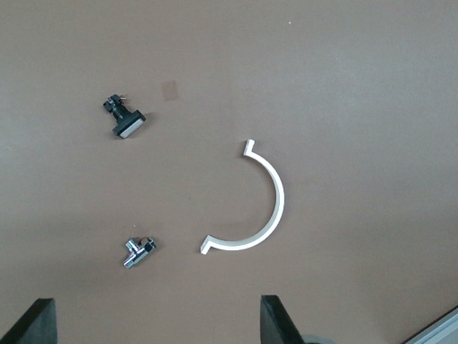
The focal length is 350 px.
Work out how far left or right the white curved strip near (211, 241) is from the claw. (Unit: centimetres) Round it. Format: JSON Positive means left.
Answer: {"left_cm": -6}
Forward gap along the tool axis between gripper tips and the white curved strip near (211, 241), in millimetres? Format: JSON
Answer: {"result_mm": 375}
